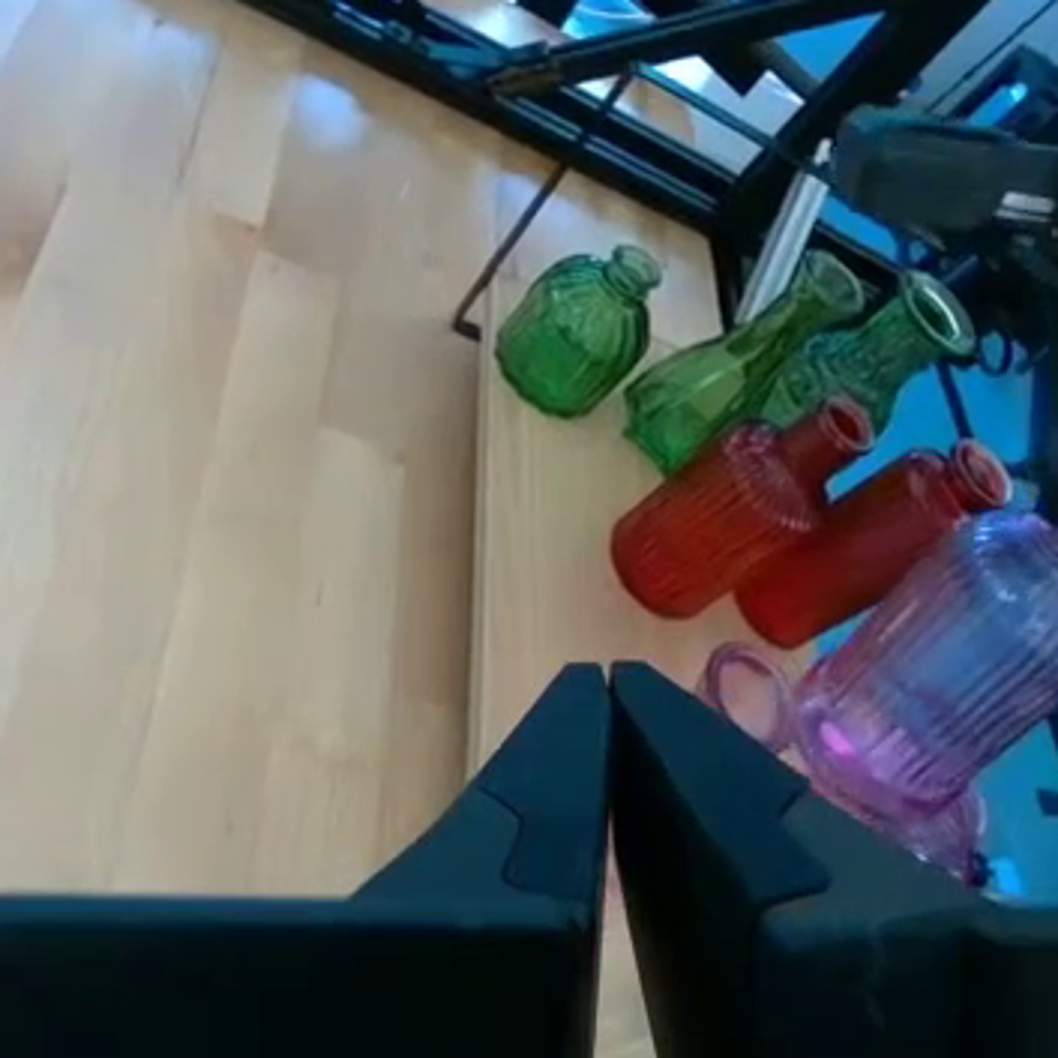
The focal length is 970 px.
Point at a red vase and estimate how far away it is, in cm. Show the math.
Location: (729, 511)
Opposite edges: (625, 586), (866, 413)
Span in pixels = sqrt((866 - 625)^2 + (586 - 413)^2) = 297 px
Physical span ≈ 13.3 cm
Distance from the camera = focal length * physical span / span in pixels = 970 * 13.3 / 297 = 43.4 cm
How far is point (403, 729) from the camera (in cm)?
41.8
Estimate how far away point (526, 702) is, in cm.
40.0
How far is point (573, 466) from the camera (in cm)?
48.3
